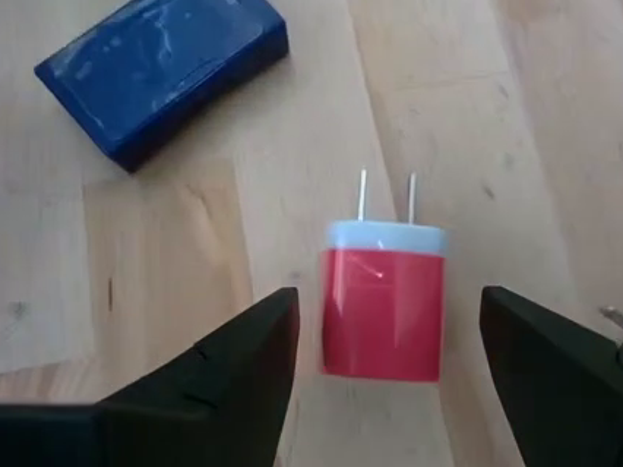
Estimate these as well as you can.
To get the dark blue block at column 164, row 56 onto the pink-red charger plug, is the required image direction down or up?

Down

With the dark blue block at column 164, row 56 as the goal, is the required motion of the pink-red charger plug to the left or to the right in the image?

Left

